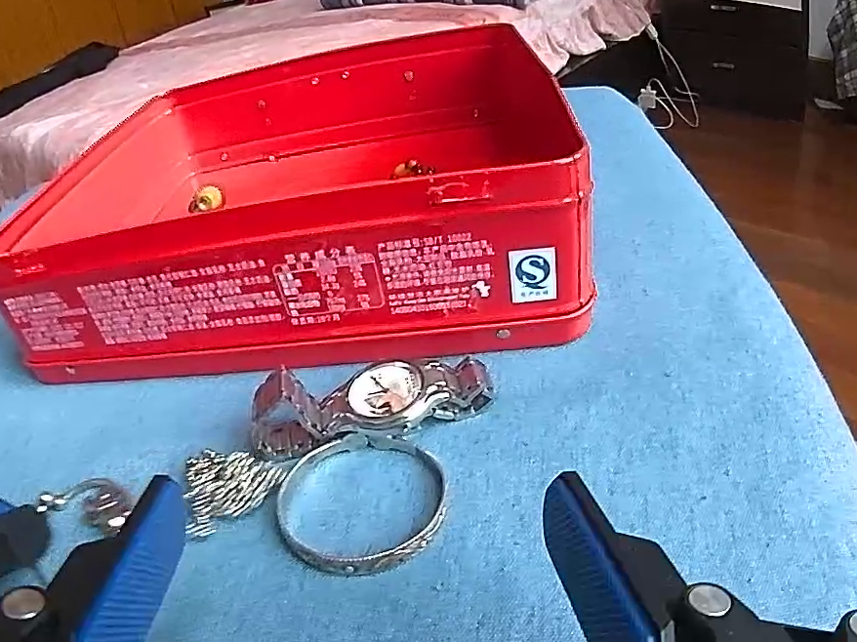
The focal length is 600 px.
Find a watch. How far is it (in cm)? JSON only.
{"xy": [392, 396], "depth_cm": 18.3}
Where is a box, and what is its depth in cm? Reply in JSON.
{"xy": [333, 255], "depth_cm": 18.9}
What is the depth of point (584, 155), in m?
0.16
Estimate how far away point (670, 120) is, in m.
1.61
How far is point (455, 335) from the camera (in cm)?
20.3
